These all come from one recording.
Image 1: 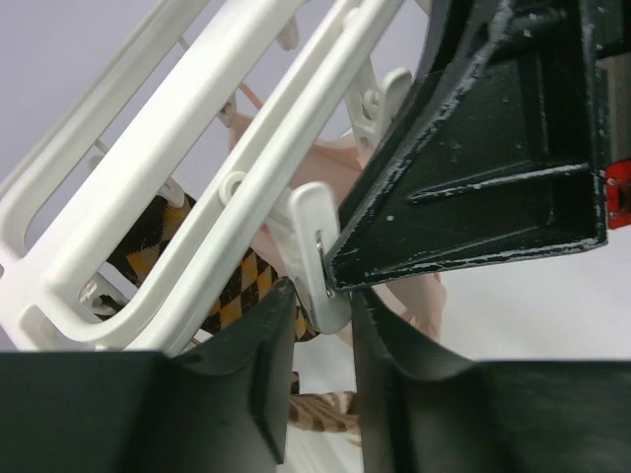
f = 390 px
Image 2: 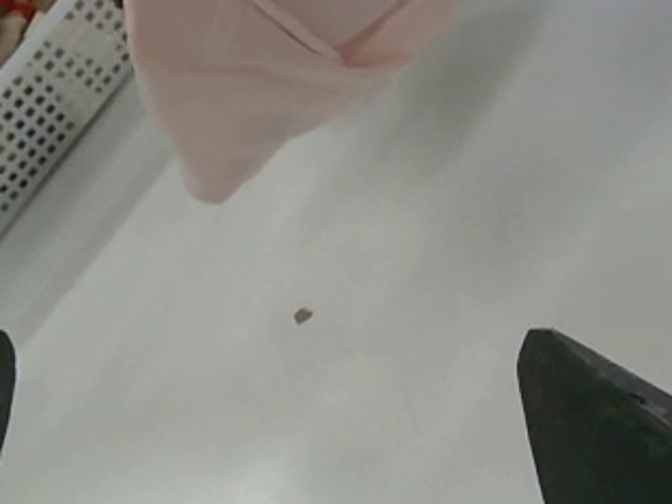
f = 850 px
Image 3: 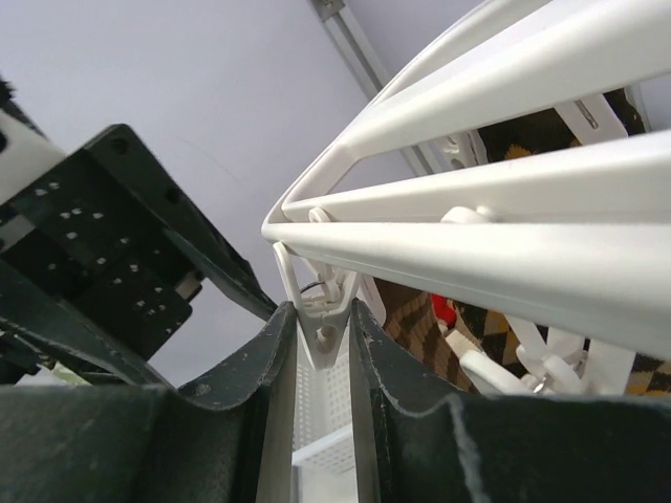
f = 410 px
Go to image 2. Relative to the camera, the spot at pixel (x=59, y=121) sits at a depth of 57 cm.
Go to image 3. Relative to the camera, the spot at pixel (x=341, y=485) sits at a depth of 50 cm.
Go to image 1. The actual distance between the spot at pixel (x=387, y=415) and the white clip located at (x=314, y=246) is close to 7 cm.
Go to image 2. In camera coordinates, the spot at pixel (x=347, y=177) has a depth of 50 cm.
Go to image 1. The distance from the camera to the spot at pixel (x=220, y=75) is 14 cm.
